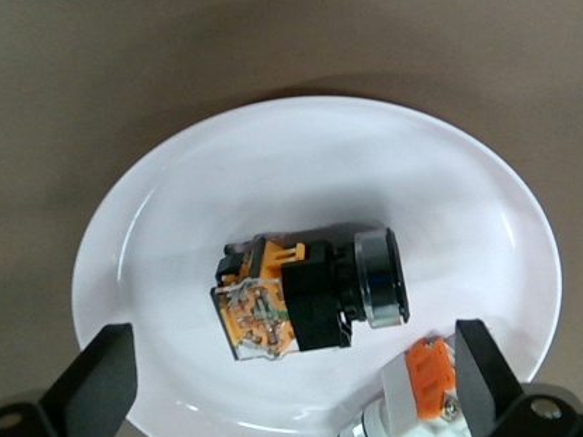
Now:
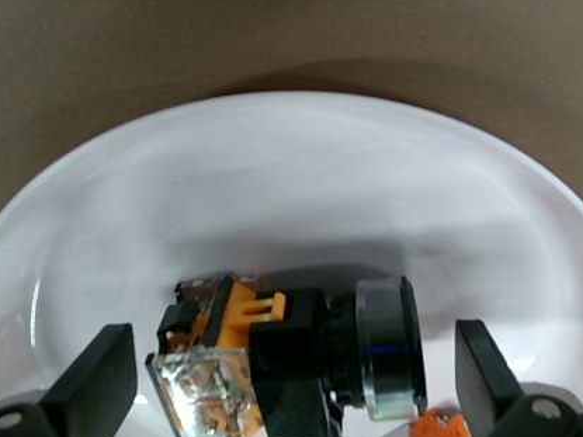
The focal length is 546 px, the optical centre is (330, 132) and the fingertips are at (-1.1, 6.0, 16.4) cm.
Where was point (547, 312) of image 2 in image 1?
[493, 246]
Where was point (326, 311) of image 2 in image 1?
[334, 255]
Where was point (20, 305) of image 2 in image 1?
[112, 268]
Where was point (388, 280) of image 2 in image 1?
[377, 231]
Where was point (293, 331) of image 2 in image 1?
[312, 265]
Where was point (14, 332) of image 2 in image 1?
[108, 287]
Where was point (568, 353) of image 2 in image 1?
[513, 278]
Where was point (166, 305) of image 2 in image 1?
[219, 258]
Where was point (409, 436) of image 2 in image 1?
[404, 360]
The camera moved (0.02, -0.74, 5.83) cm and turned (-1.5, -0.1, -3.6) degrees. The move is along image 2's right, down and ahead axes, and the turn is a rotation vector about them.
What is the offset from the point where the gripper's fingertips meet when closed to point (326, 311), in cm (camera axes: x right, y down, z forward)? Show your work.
Match in image 1: (334, 255)
Lens distortion: small
Corrected for the turn = (334, 255) rotated by (1.5, 0.1, 3.6) degrees = (328, 240)
Disparity in y = 240 - 311 = -71 px
Pixels from centre = 240 - 132 = 108 px
Depth = (focal length * move down - pixels from centre * move ahead) / disparity = (546 * (-0.74) - 108 * 5.83) / (-71) = (-404.04 - 629.64) / (-71) = -1033.68 / (-71) = 14.6 cm
Right of the camera = (x - centre x) * depth / focal length = (326 - 330) * 14.6 / 546 = -0.1 cm
Down from the camera = (y - centre y) * depth / focal length = (311 - 132) * 14.6 / 546 = 4.8 cm
Offset = (right, down, depth) - fingertips = (-0.1, 4.8, 14.6) - (-1.1, 6.0, 16.4) = (1.0, -1.2, -1.8) cm
Would the fingertips close on that exact spot? maybe
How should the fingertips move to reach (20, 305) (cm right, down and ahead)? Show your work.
Match in image 1: (112, 268)
Lens distortion: small
Corrected for the turn = (112, 268) rotated by (1.5, 0.1, 3.6) degrees = (107, 239)
Disparity in x = 107 - 20 = 87 px
Pixels from centre = 107 - 330 = -223 px
Depth = (focal length * move right - pixels from centre * move ahead) / disparity = (546 * 0.02 - (-223) * 5.83) / 87 = (10.92 - (-1300.09)) / 87 = 1311.01 / 87 = 15.1 cm
Right of the camera = (x - centre x) * depth / focal length = (20 - 330) * 15.1 / 546 = -8.6 cm
Down from the camera = (y - centre y) * depth / focal length = (305 - 132) * 15.1 / 546 = 4.8 cm
Offset = (right, down, depth) - fingertips = (-8.6, 4.8, 15.1) - (-1.1, 6.0, 16.4) = (-7.5, -1.2, -1.3) cm
Would the fingertips close on that exact spot? no
